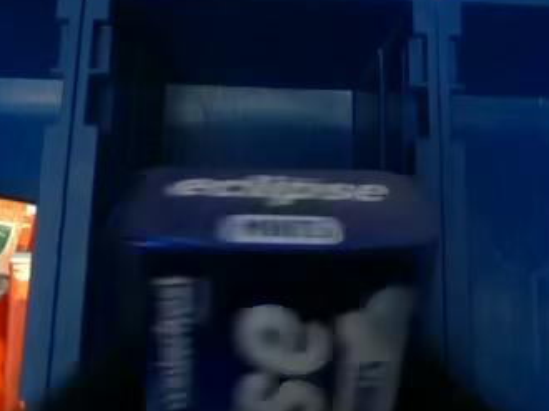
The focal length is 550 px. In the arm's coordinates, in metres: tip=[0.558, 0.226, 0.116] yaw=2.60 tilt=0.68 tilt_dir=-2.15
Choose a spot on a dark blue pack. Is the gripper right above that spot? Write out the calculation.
Dark blue pack: pixel (265, 305)
Going straight down, the gripper lands at: (278, 327)
Gap right in the picture ~ -0.002 m
Gap up in the picture ~ 0.006 m
Picture right, in the arm's axes = (cos(yaw), sin(yaw)) = (cos(2.60), sin(2.60)) = (-0.857, 0.516)
Picture up, in the arm's axes = (-sin(yaw), cos(yaw)) = (-0.516, -0.857)
Move = gap right * picture right + gap up * picture up = -0.002 * (-0.857, 0.516) + 0.006 * (-0.516, -0.857) = (-0.001, -0.006) m
Target = tip + move = (0.558, 0.226) + (-0.001, -0.006) = (0.557, 0.220) m
Length of the move = sqrt((-0.001)**2 + (-0.006)**2) = 0.006 m
Lined up (within 0.02 m)? 0.006 < 0.02, so yes
